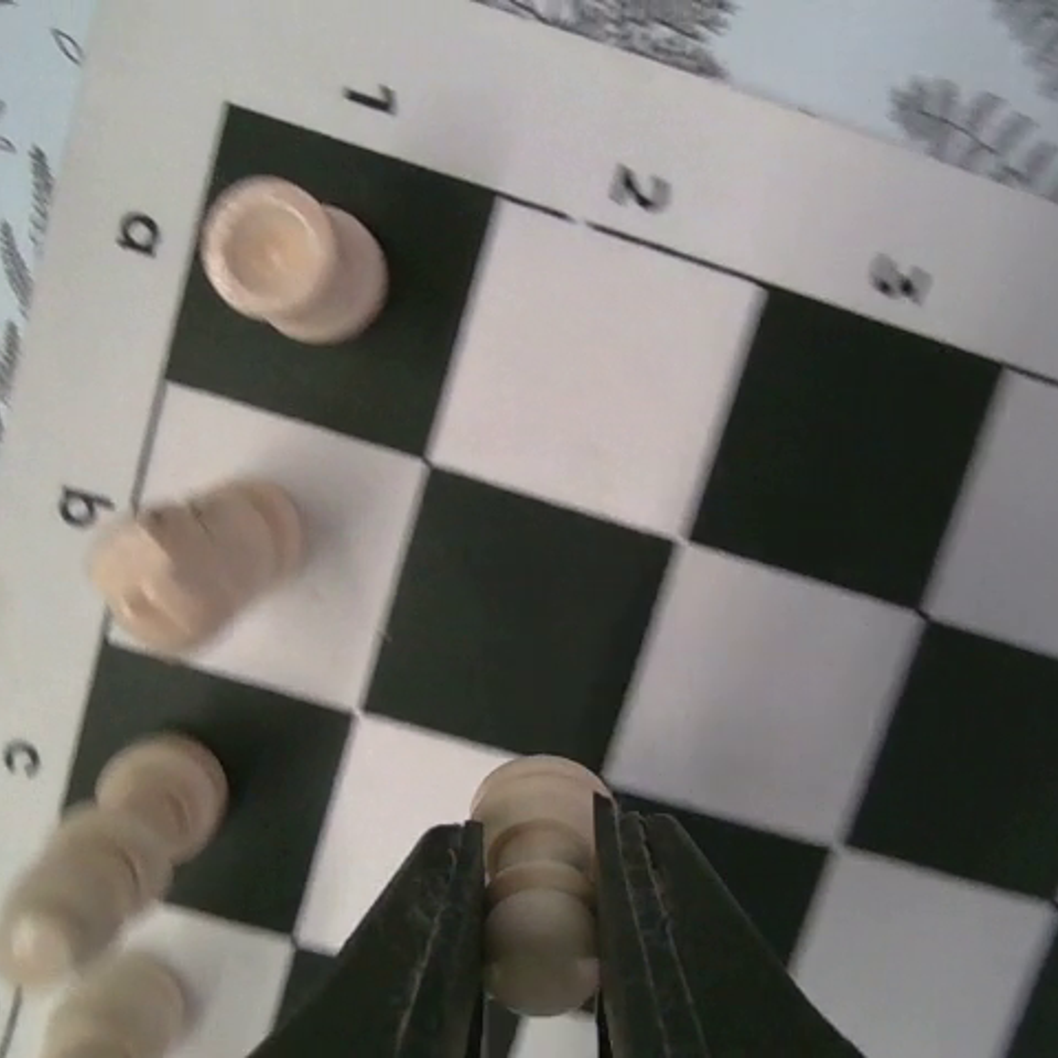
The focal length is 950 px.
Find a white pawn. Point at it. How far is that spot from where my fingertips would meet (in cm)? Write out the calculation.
Where the fingertips would meet: pixel (556, 874), depth: about 9.5 cm
White pawn: pixel (122, 1015), depth: about 13.0 cm
Forward = object depth - fingertip depth = 13.0 - 9.5 = 3.5 cm
Right of the fingertips: about -5.9 cm
Down from the fingertips: about 3.2 cm
Straight-line distance = sqrt(forward^2 + right^2 + down^2) = sqrt(3.5^2 + (-5.9)^2 + 3.2^2) = 7.6 cm
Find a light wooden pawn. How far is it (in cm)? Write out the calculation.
Location: (95, 876)
Edge pixels: (28, 865), (117, 933)
Span in the image = sqrt((117 - 28)^2 + (933 - 865)^2) = 112 px
Actual span: about 1.2 cm
Depth = focal length * actual span / span in the image = 950 * 1.2 / 112 = 10.2 cm
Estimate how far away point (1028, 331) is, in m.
0.130
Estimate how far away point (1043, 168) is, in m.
0.128
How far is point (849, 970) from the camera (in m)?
0.144
